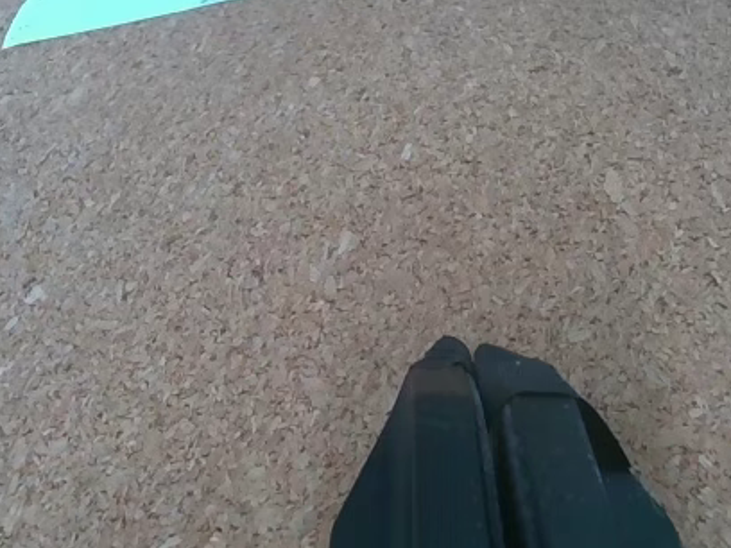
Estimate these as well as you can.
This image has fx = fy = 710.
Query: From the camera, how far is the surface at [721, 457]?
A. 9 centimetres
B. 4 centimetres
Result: A. 9 centimetres
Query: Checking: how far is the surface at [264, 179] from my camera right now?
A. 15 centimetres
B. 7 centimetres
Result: A. 15 centimetres
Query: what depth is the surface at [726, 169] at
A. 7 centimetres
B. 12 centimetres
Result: B. 12 centimetres
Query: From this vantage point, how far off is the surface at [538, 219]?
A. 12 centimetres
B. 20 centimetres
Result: A. 12 centimetres
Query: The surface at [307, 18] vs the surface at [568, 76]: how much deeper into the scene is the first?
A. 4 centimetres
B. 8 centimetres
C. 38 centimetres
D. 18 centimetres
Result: A. 4 centimetres
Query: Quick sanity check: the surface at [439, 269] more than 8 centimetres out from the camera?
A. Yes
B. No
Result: A. Yes
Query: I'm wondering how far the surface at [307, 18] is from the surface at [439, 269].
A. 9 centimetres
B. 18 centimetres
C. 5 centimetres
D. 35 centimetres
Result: A. 9 centimetres
